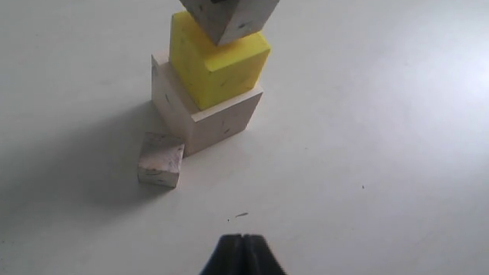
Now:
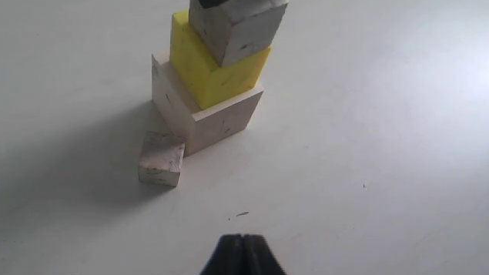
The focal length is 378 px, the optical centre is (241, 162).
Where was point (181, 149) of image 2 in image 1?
[180, 149]
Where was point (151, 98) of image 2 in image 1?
[150, 98]
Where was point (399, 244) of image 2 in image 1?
[398, 245]
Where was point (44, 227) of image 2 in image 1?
[42, 228]
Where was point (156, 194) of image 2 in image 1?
[155, 195]
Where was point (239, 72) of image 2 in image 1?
[238, 72]
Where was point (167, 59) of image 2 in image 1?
[166, 60]
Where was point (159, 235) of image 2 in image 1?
[158, 236]
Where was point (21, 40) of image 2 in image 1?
[20, 40]
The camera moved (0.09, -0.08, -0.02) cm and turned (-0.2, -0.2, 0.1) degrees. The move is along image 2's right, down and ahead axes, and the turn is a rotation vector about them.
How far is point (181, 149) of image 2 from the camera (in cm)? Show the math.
Same point in image 1: (180, 149)
Lens distortion: small
Corrected for the turn = (180, 149) rotated by (0.2, 0.2, -0.1) degrees = (181, 148)
Shift in y = 148 − 149 = -1 px, too small to triangulate
Estimated depth ≈ 36.7 cm
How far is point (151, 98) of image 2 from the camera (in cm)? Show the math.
Same point in image 1: (150, 98)
Lens distortion: small
Corrected for the turn = (150, 98) rotated by (0.2, 0.2, -0.1) degrees = (151, 97)
Shift in y = 97 − 98 = -1 px, too small to triangulate
Estimated depth ≈ 42.7 cm
